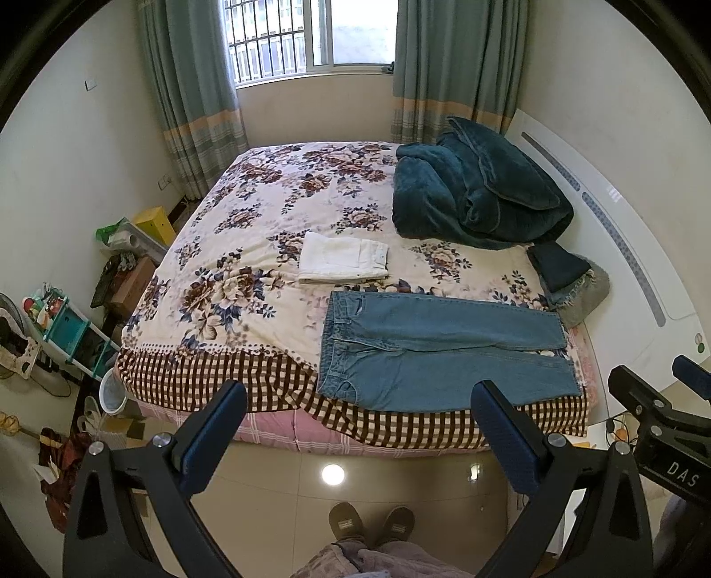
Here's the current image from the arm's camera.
(1) Find the dark green blanket and give the pixel. Not visible? Then just say 'N/A'.
Solution: (476, 196)
(2) Pick the farther one: the spot at (446, 304) or the spot at (156, 345).
Solution: The spot at (156, 345).
(3) Compute the depth of the spot at (367, 107) in camera coordinates.
Solution: Roughly 159.2 cm.
